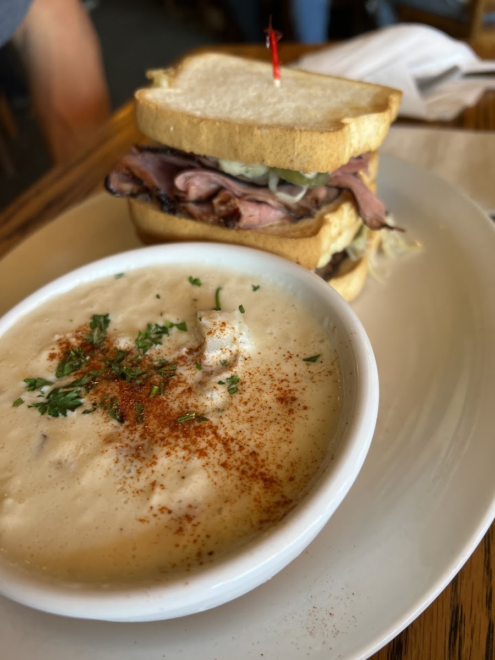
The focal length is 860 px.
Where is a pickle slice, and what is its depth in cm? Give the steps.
Location: (301, 177)
Edges: (271, 170), (326, 181)
Size in the image = sqrt((326 - 271)^2 + (181 - 170)^2) = 56 px
Actual size ≈ 2.6 cm
Distance from the camera = focal length * actual size / size in the image = 860 * 2.6 / 56 = 39.9 cm
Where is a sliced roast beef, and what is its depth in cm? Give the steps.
Location: (232, 192)
Edges: (108, 176), (383, 205)
Size in the image = sqrt((383 - 108)^2 + (205 - 176)^2) = 277 px
Actual size ≈ 12.9 cm
Distance from the camera = focal length * actual size / size in the image = 860 * 12.9 / 277 = 40.1 cm
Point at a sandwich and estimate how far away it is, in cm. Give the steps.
Location: (260, 164)
Edges: (139, 128), (375, 189)
Size in the image = sqrt((375 - 139)^2 + (189 - 128)^2) = 244 px
Actual size ≈ 11.3 cm
Distance from the camera = focal length * actual size / size in the image = 860 * 11.3 / 244 = 39.8 cm
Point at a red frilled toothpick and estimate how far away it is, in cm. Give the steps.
Location: (274, 50)
Edges: (270, 16), (278, 86)
Size in the image = sqrt((278 - 270)^2 + (86 - 16)^2) = 70 px
Actual size ≈ 3.3 cm
Distance from the camera = focal length * actual size / size in the image = 860 * 3.3 / 70 = 40.5 cm
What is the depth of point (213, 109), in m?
0.411
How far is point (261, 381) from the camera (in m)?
0.322
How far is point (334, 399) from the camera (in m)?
0.315
